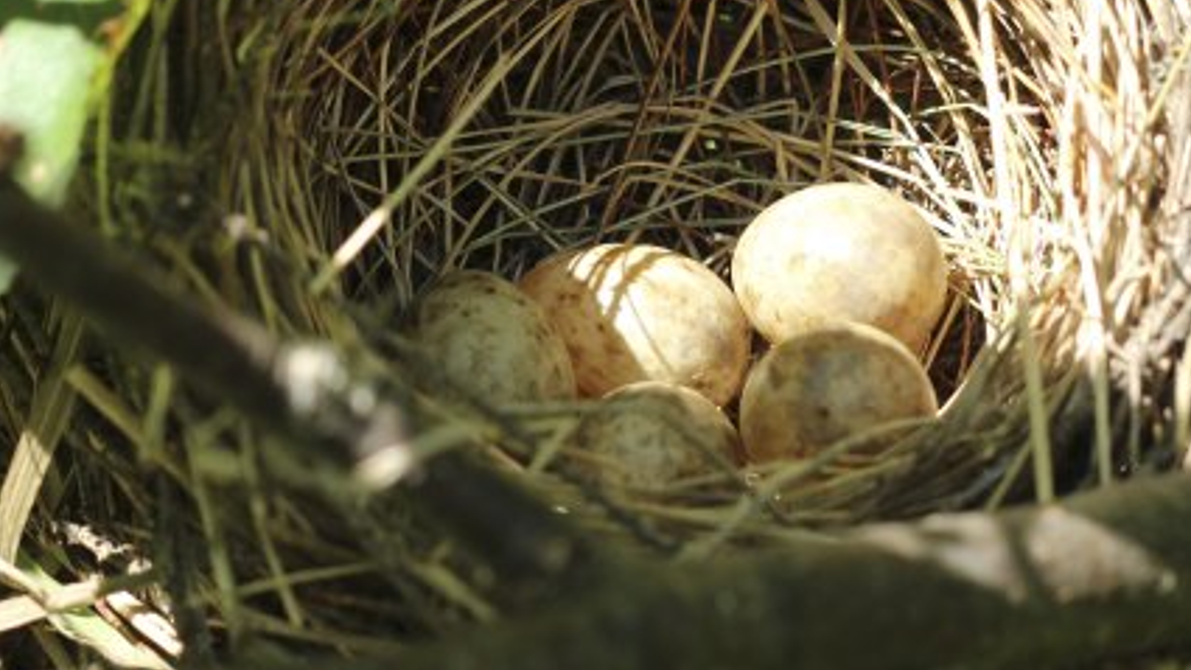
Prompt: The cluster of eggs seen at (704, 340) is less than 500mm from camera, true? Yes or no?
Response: yes

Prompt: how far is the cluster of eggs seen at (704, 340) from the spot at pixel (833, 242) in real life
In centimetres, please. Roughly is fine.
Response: 2cm

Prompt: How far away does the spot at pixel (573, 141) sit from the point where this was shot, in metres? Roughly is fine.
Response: 0.40m

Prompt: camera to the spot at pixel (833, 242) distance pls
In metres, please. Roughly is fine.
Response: 0.38m

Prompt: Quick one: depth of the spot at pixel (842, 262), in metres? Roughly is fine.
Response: 0.38m

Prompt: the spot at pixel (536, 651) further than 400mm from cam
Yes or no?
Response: no

